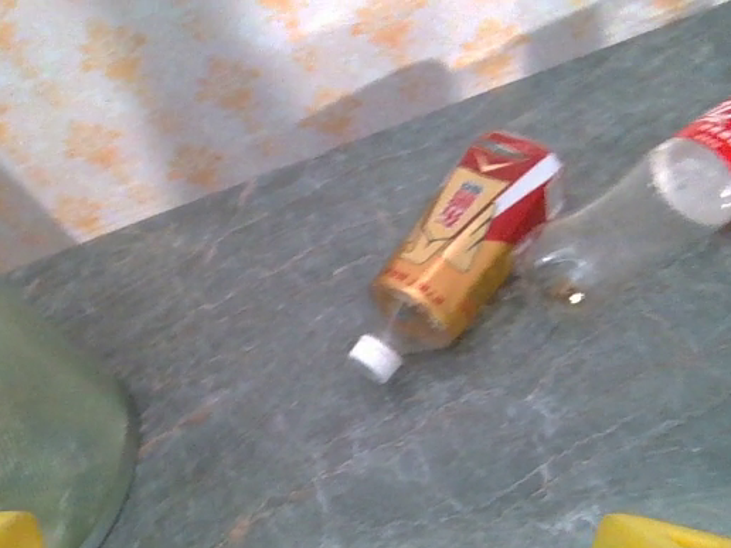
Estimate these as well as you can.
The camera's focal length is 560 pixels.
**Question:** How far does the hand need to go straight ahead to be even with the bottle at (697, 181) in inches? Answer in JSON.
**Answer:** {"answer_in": 9.7}

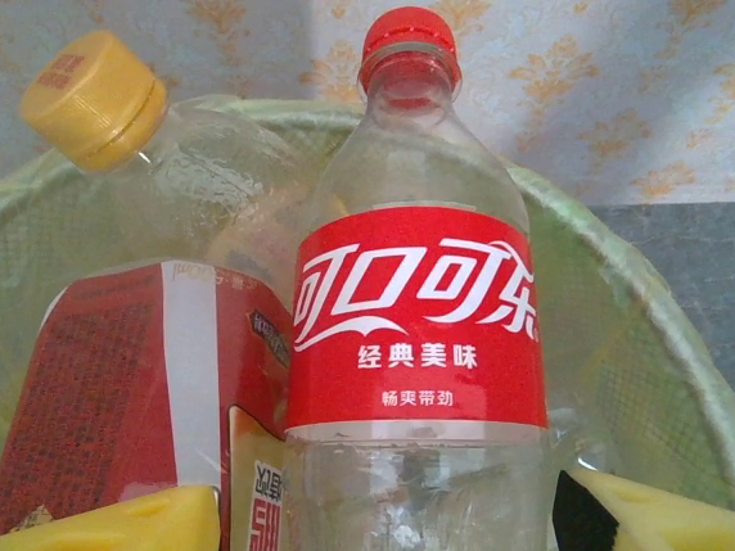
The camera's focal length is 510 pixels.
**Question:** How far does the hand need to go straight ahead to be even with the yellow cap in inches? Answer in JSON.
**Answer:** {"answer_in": 2.1}

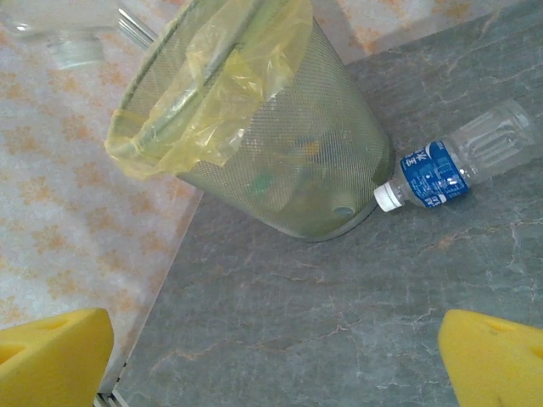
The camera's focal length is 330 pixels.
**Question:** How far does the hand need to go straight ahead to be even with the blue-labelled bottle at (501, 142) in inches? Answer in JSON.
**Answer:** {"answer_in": 8.7}

